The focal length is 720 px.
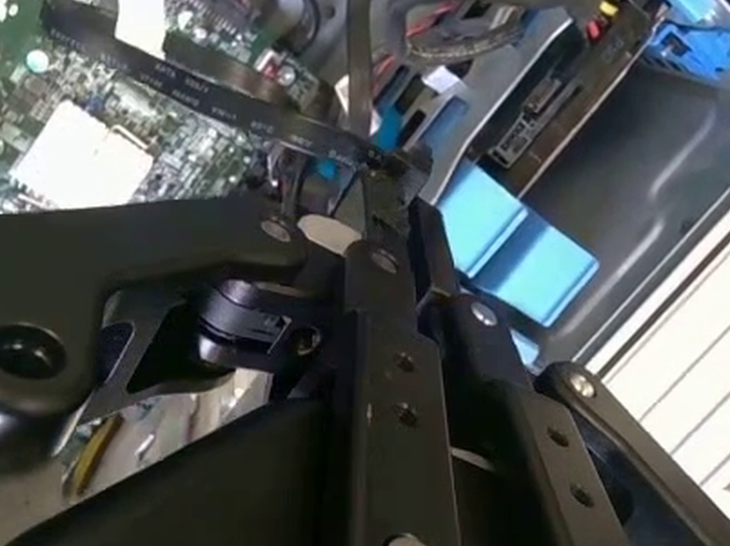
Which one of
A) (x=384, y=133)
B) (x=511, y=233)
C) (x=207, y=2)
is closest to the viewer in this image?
(x=511, y=233)

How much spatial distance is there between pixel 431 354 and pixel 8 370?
0.053 m

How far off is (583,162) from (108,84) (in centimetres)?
19.7

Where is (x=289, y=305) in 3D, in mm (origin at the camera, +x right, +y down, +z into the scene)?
(-11, 5, 107)

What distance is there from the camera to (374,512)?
0.225 feet

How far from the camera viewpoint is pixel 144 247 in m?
0.092

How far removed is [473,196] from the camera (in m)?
0.199

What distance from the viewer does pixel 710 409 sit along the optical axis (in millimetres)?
455

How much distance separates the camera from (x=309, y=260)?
0.116 metres

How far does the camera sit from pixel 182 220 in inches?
4.00

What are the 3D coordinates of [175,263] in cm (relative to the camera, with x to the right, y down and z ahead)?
(-2.4, -0.1, 9.3)

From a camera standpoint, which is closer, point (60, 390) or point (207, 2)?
point (60, 390)

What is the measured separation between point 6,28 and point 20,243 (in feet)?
0.805

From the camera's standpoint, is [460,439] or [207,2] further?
[207,2]

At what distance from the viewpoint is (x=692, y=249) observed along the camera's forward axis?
0.679 ft

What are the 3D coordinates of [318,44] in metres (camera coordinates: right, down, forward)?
(-0.020, -0.101, 0.313)

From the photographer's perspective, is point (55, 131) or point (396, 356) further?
point (55, 131)

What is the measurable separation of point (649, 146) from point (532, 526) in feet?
0.672

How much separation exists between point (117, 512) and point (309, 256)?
0.059 m

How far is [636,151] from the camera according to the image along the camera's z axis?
0.257m

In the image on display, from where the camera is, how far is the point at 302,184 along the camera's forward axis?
25.2cm

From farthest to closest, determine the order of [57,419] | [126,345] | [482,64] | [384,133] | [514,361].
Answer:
[384,133] → [482,64] → [514,361] → [126,345] → [57,419]
